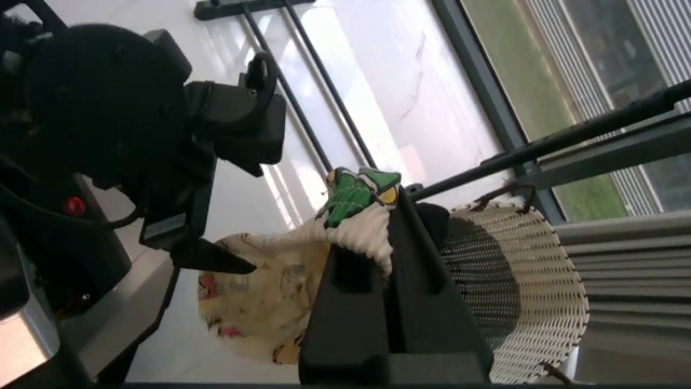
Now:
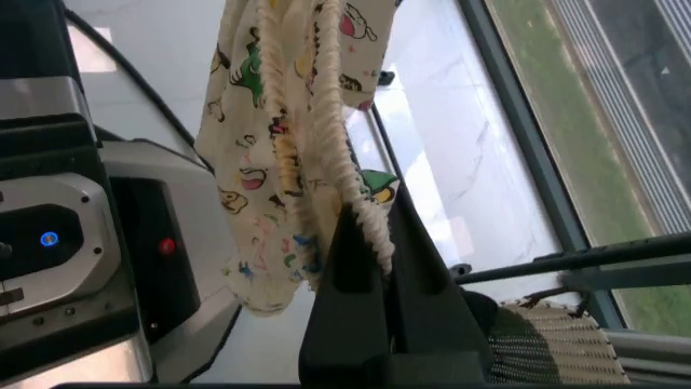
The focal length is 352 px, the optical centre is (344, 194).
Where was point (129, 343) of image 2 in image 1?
[19, 315]
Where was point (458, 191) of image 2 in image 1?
[402, 112]
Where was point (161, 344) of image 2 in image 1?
[92, 312]
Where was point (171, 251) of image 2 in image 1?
[80, 212]
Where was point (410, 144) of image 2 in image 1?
[347, 67]
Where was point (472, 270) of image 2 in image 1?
[423, 187]
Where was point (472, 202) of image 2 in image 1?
[417, 121]
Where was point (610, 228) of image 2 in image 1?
[548, 130]
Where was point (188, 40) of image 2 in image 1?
out of view
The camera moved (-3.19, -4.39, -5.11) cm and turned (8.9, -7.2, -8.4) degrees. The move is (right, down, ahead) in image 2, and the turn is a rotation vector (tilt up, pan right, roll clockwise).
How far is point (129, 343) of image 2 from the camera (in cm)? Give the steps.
Match in image 1: (19, 315)
Lens distortion: too large to triangulate
Depth ≈ 36.4 cm
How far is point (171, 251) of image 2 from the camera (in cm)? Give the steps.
Match in image 1: (80, 212)
Lens distortion: small
Corrected for the turn = (80, 212) rotated by (-8.9, 7.2, 8.4) degrees = (137, 230)
Shift in x = 137 − 171 = -34 px
Pixels from centre = 137 − 344 = -207 px
Depth = (focal length × move right − pixels from centre × move ahead) / shift = (352 × (-3.19) − (-207) × (-5.11)) / (-34) = (-1122.88 − 1057.77) / (-34) = -2180.65 / (-34) = 64.1 cm
